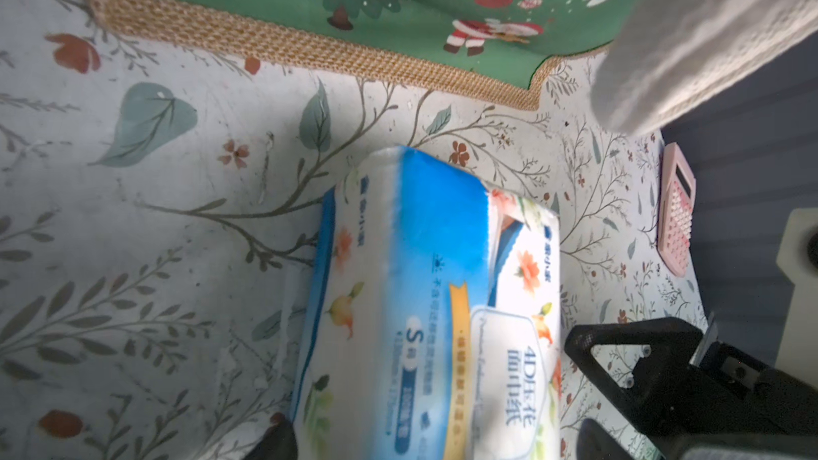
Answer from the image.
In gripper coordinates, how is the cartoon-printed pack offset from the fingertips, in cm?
Approximately 0.2 cm left, 1.7 cm up and 0.0 cm forward.
